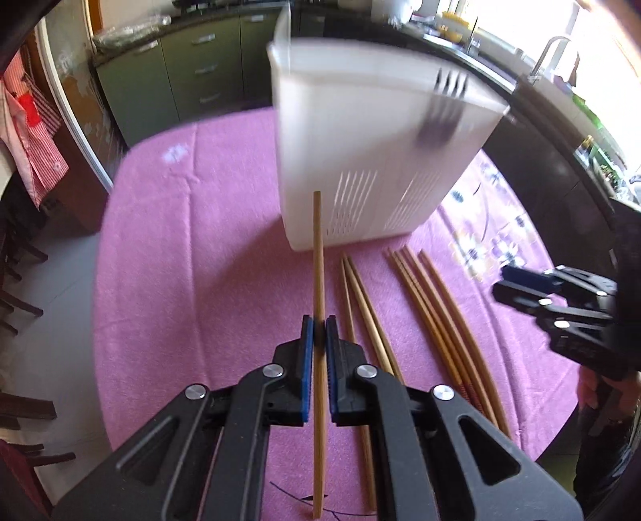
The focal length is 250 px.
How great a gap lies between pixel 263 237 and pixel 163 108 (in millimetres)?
1596

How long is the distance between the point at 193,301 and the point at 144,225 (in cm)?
11.3

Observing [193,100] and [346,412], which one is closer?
[346,412]

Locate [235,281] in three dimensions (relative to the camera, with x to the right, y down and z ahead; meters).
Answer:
(-0.070, 0.016, 0.201)

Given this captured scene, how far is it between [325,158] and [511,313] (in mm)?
257

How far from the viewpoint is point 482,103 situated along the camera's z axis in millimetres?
94

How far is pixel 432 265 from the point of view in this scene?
0.730 ft

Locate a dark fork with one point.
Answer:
(444,108)

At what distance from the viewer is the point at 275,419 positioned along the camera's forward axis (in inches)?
2.51

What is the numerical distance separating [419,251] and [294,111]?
0.187 m

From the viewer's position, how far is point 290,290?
20.3cm

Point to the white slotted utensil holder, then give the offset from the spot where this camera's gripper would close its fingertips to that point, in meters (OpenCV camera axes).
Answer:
(373, 160), offset (0.032, -0.094, 0.000)

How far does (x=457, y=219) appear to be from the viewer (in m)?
0.257

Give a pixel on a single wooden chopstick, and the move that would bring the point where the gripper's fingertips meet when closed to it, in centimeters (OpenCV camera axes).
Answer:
[317, 249], offset (0.0, -4.3, 0.9)

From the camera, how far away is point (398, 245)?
232 mm

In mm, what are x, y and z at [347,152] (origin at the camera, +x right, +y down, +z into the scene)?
(16, -59, 121)

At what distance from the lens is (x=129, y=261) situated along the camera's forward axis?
198 mm

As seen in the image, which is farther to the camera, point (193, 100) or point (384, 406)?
point (193, 100)

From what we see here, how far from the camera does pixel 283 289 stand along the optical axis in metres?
0.203

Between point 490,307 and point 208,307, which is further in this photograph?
point 490,307
